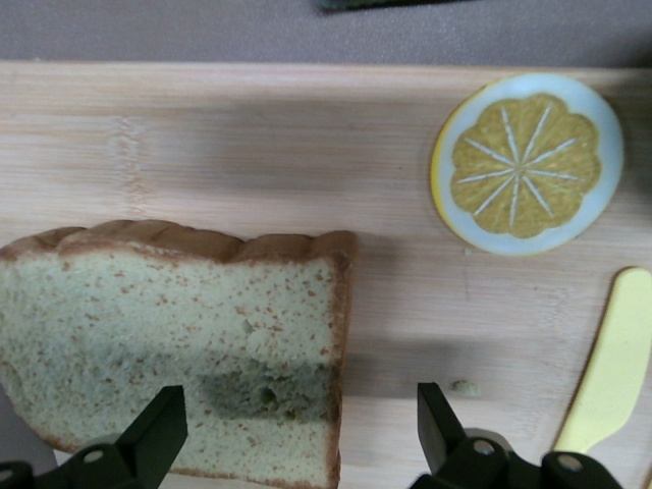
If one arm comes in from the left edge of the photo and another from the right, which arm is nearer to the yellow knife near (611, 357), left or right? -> Right.
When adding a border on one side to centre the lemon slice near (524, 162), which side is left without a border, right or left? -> Left.
